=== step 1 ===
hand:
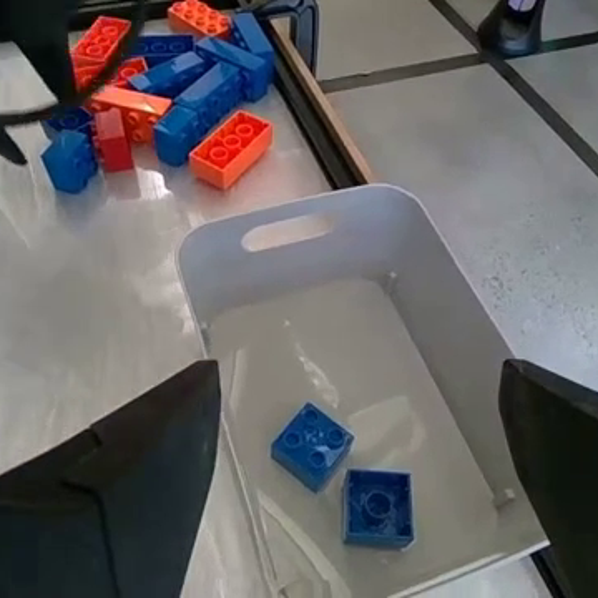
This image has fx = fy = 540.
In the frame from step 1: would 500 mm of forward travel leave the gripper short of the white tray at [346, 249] No.
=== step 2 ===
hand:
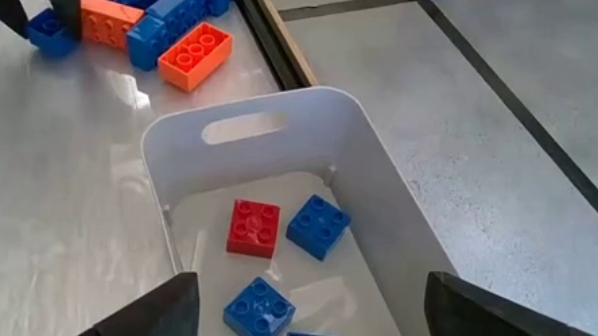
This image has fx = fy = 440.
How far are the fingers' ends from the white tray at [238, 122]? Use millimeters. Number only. 203
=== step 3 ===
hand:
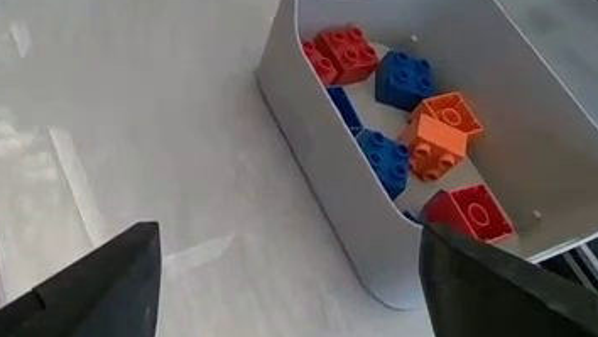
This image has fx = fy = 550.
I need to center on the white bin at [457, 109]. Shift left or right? right
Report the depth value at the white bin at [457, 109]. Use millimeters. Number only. 357
